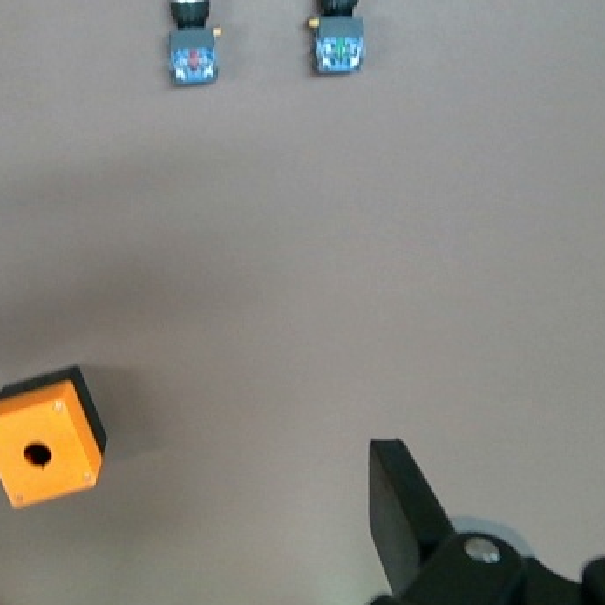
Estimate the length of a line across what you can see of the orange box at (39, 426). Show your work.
Real span ≈ 9.7 cm
Edges: (23, 382), (65, 494)
Span in pixels = sqrt((65 - 23)^2 + (494 - 382)^2) = 120 px
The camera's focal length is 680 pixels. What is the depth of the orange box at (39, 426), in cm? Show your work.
Distance = focal length * real span / span in pixels = 680 * 9.7 / 120 = 55.0 cm
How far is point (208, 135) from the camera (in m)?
0.533
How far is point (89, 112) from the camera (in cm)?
53.0
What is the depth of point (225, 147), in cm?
53.5
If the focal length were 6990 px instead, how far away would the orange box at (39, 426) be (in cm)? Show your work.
Distance = focal length * real span / span in pixels = 6990 * 9.7 / 120 = 565.0 cm
